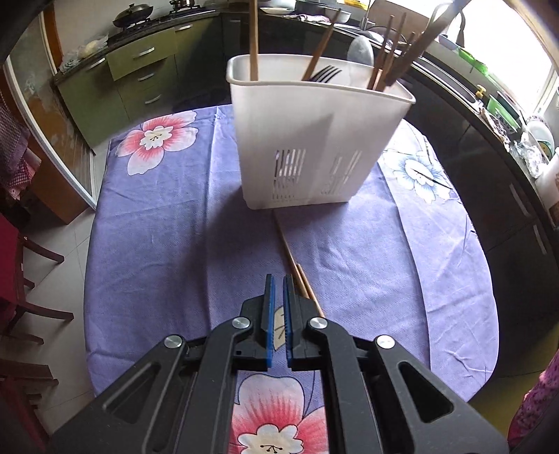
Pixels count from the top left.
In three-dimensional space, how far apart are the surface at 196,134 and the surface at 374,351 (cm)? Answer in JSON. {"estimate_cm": 35.7}
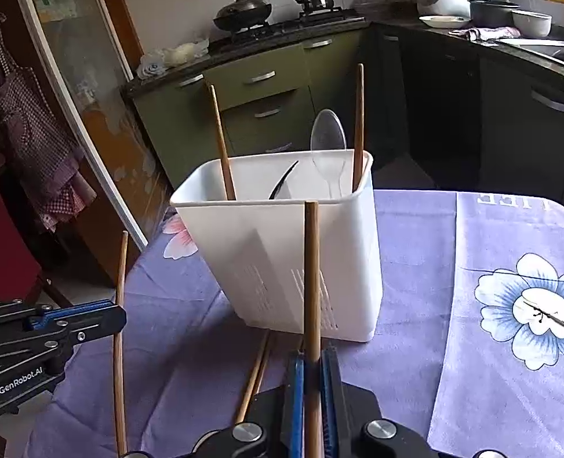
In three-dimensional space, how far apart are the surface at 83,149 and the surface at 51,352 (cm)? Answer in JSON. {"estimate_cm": 127.3}
